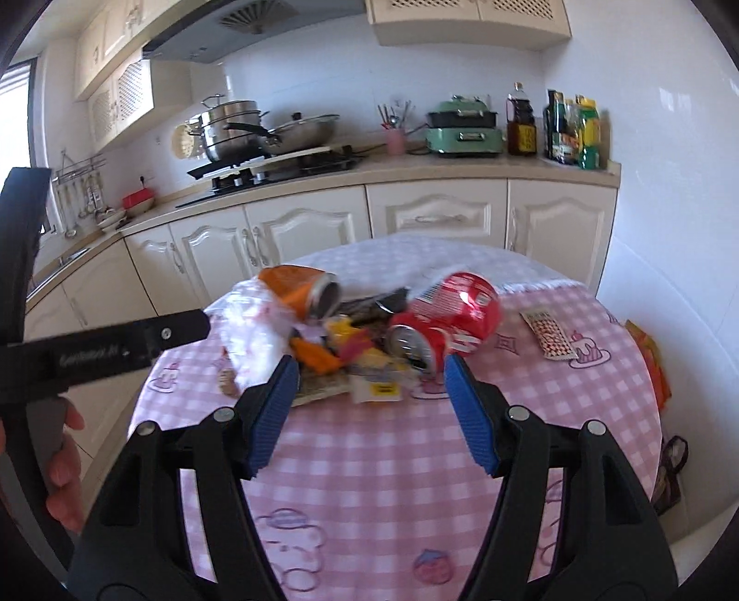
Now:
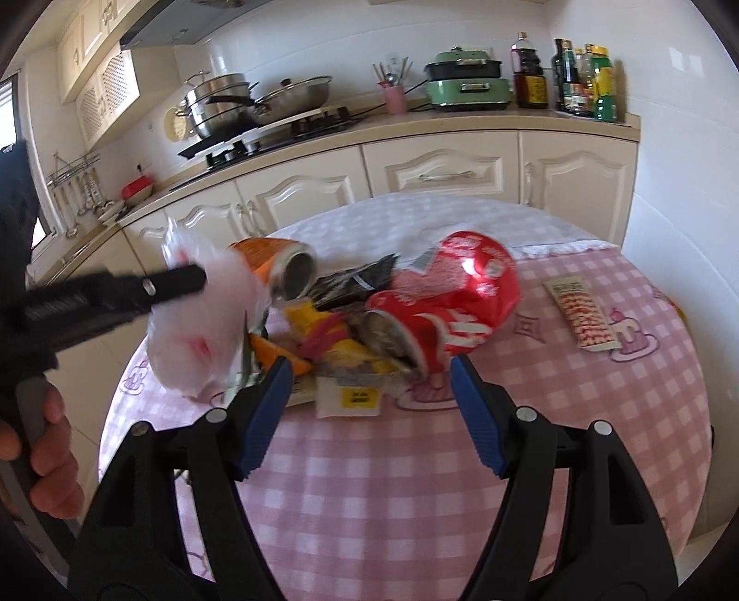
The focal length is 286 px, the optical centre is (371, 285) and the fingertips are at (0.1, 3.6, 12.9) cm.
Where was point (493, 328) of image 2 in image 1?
[481, 340]
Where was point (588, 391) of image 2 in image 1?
[552, 387]
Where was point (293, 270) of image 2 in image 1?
[324, 295]
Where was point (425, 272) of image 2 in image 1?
[431, 301]
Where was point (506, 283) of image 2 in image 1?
[491, 310]
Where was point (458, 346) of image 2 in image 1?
[458, 350]
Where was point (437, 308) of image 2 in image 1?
[444, 324]
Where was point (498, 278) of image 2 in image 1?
[485, 307]
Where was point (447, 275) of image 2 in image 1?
[448, 303]
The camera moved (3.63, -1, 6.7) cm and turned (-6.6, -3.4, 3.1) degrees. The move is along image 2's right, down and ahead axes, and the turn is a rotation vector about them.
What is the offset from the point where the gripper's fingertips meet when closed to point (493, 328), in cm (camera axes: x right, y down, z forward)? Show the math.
In image 1: (481, 340)
Lens distortion: small
Corrected for the turn = (481, 340) rotated by (6.6, 3.4, -3.1) degrees = (501, 301)
Shift in y = 301 − 328 = -27 px
Pixels from centre = 301 − 285 = 16 px
Depth = (focal length × move down − pixels from centre × move ahead) ÷ shift = (286 × (-1) − 16 × 6.7) ÷ (-27) = (-286 − 107.2) ÷ (-27) = -393.2 ÷ (-27) = 14.6 cm
Right of the camera ≈ 6.7 cm
Down from the camera ≈ 2.3 cm
From the fingertips = (right, down, depth) − fingertips = (6.7, 2.3, 14.6) − (0.1, 3.6, 12.9) = (6.6, -1.3, 1.7) cm
Between the fingers? no
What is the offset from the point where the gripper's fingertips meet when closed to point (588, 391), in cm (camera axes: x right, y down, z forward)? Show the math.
In image 1: (552, 387)
Lens distortion: too large to triangulate
Depth ≈ 13.1 cm
Right of the camera ≈ 13.7 cm
Down from the camera ≈ 6.7 cm
From the fingertips = (right, down, depth) − fingertips = (13.7, 6.7, 13.1) − (0.1, 3.6, 12.9) = (13.6, 3.1, 0.2) cm
Between the fingers? no
